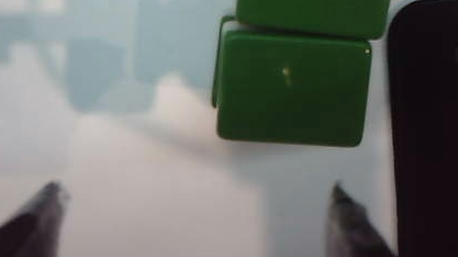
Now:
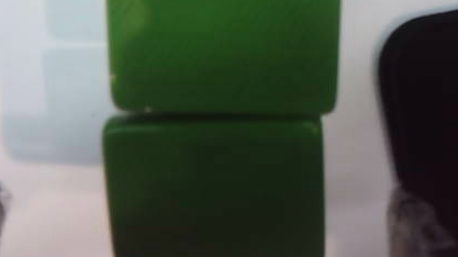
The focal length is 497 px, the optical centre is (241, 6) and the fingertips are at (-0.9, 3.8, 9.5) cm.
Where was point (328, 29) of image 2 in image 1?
out of view
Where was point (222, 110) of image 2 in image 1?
[311, 29]
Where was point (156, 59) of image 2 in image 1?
out of view
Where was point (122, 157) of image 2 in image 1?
[238, 56]
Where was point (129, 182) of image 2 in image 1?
[239, 75]
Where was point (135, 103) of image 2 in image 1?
[253, 19]
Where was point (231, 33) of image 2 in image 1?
out of view
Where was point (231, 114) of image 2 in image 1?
[314, 34]
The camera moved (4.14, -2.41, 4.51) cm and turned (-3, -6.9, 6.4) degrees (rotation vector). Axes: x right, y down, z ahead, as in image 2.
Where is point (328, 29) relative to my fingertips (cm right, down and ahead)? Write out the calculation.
In image 1: out of view, so can't triangulate
Depth by eye ≈ 9.1 cm
Right of the camera = (x − centre x) × depth ÷ focal length = (328 − 241) × 9.1 ÷ 497 = 1.6 cm
Down from the camera = (y − centre y) × depth ÷ focal length = (29 − 6) × 9.1 ÷ 497 = 0.4 cm
Offset = (right, down, depth) − fingertips = (1.6, 0.4, 9.1) − (-0.9, 3.8, 9.5) = (2.5, -3.4, -0.4) cm
Between the fingers? no
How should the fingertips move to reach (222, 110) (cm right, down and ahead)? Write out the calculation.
In image 1: (311, 29)
Lens distortion: small
Without the rotation = (311, 29) rotated by (3, 6.9, -6.4) degrees = (374, -8)
Parallax in x = 374 − 222 = 152 px
Pixels from centre = 374 − 241 = 133 px
Depth = (focal length × move right − pixels from centre × move ahead) ÷ parallax = (497 × 4.14 − 133 × 4.51) ÷ 152 = (2057.58 − 599.83) ÷ 152 = 1457.75 ÷ 152 = 9.6 cm
Right of the camera = (x − centre x) × depth ÷ focal length = (222 − 241) × 9.6 ÷ 497 = -0.4 cm
Down from the camera = (y − centre y) × depth ÷ focal length = (110 − 6) × 9.6 ÷ 497 = 2.0 cm
Offset = (right, down, depth) − fingertips = (-0.4, 2.0, 9.6) − (-0.9, 3.8, 9.5) = (0.5, -1.8, 0.1) cm
Between the fingers? maybe
